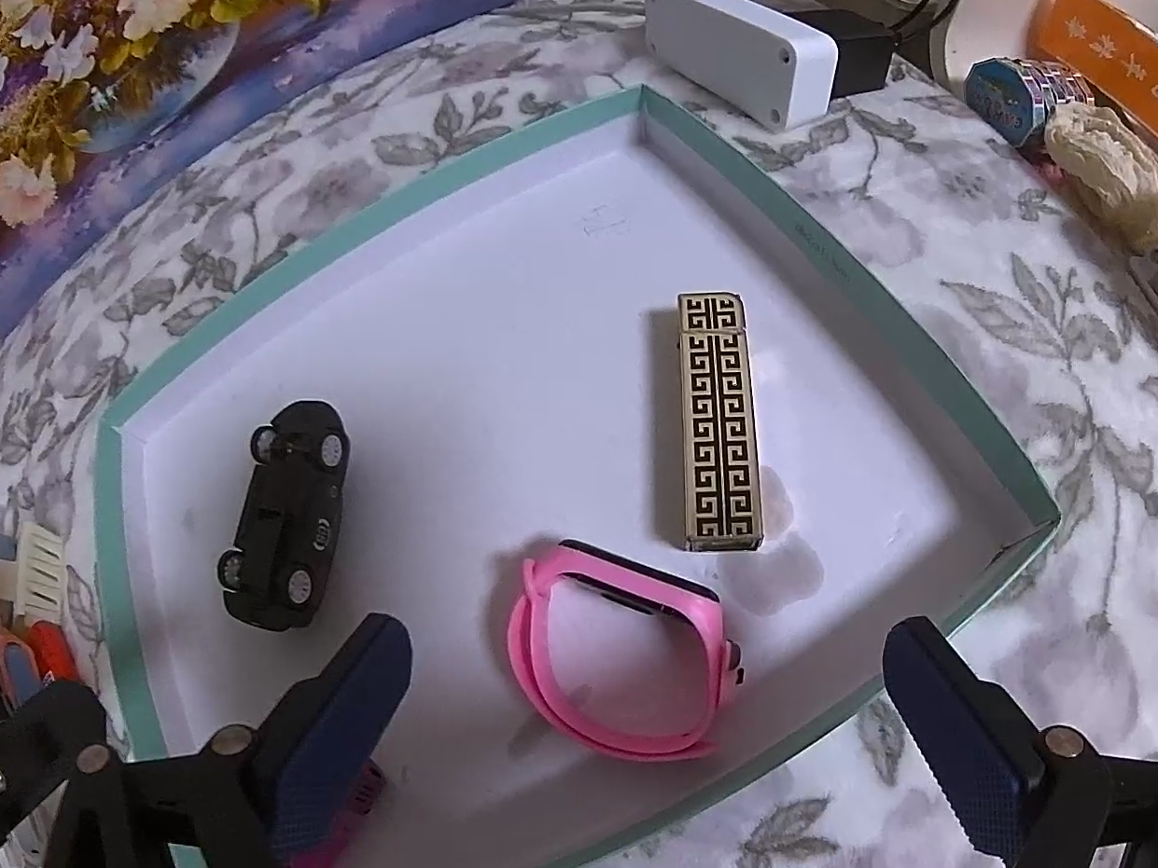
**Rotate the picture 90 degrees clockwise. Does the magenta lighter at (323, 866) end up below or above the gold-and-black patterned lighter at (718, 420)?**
above

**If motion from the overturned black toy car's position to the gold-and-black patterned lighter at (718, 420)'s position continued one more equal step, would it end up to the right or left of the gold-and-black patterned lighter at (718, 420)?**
right

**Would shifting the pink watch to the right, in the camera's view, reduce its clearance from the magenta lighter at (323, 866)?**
no

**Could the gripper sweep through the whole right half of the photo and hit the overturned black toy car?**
no

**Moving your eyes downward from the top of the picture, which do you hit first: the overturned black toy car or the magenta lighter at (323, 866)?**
the overturned black toy car

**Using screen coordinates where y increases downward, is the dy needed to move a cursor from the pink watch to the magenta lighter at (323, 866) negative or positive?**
positive

